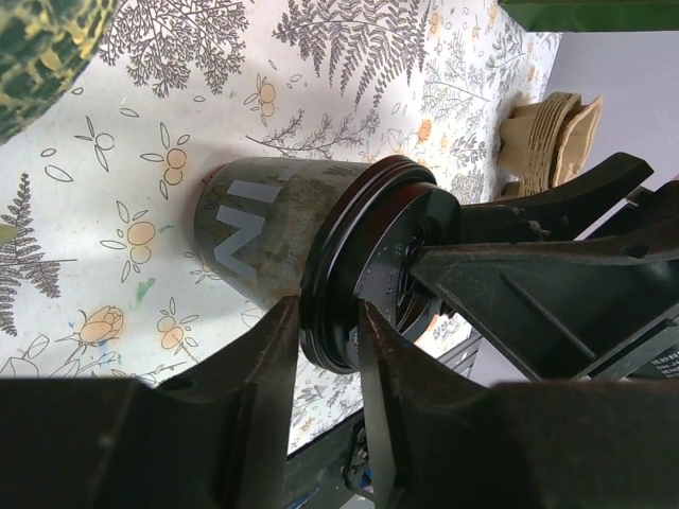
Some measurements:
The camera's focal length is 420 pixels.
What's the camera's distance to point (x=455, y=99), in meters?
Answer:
0.381 meters from the camera.
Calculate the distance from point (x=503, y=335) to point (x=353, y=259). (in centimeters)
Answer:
About 8.0 centimeters apart.
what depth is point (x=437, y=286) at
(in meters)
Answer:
The camera is 0.168 meters from point (x=437, y=286).
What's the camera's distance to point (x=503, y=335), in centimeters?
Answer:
17.5 centimeters.
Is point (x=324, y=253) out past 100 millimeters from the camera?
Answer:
yes
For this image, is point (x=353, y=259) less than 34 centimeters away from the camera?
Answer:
yes
